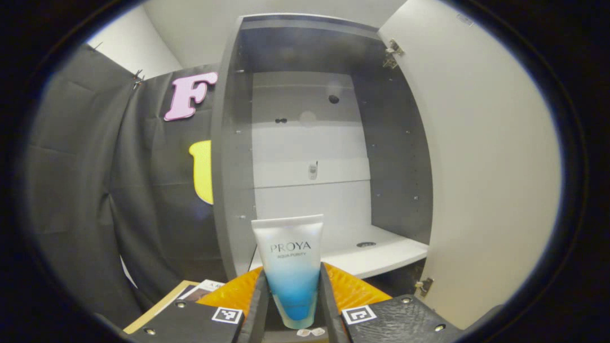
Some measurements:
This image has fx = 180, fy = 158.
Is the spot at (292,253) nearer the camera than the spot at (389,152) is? yes
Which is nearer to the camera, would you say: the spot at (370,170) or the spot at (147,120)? the spot at (370,170)
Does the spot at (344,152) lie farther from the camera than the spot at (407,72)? yes
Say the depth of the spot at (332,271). 11.7 cm
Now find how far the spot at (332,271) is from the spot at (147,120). 111.0 cm
